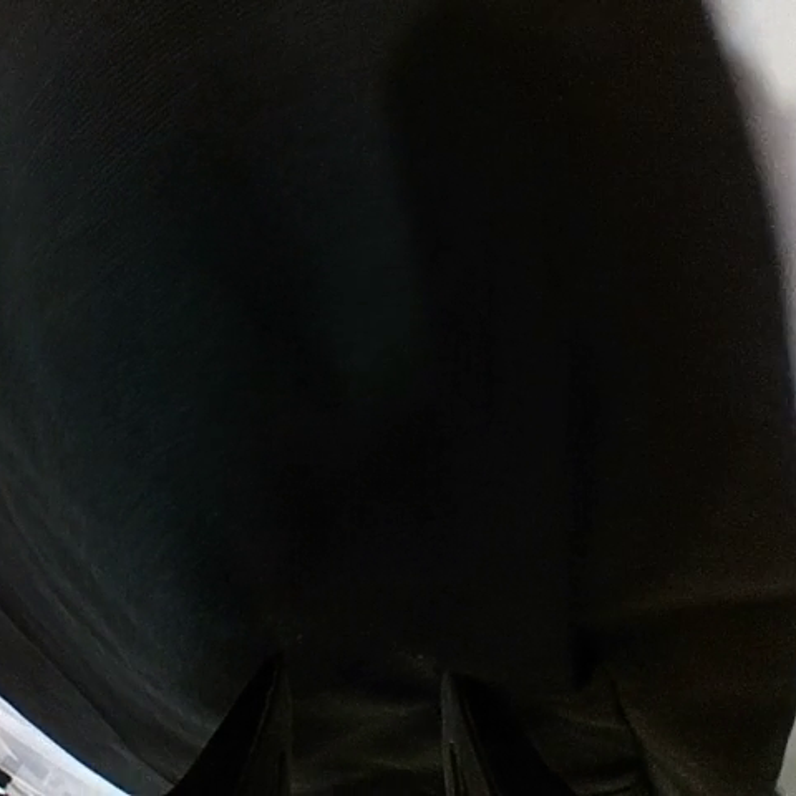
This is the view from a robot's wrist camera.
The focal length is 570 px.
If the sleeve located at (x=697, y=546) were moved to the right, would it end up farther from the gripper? Yep.
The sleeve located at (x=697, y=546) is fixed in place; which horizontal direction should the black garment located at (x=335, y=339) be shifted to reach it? Right.
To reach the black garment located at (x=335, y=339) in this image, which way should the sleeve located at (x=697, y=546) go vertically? Up.
